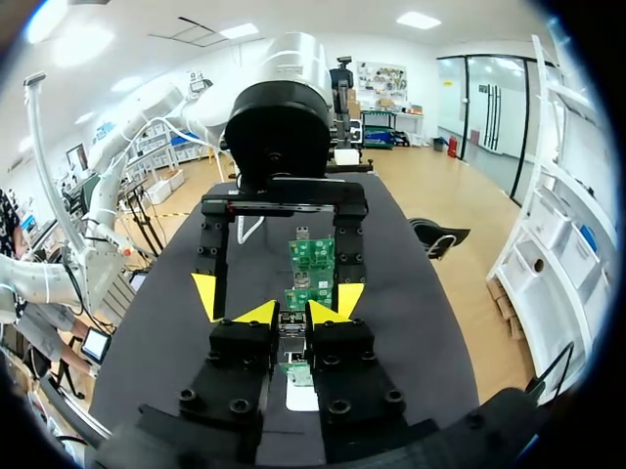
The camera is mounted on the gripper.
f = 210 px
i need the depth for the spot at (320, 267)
28.5 centimeters
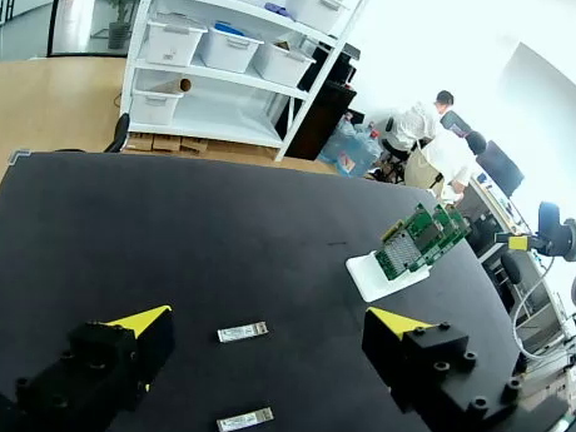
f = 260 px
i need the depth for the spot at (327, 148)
226.4 centimeters
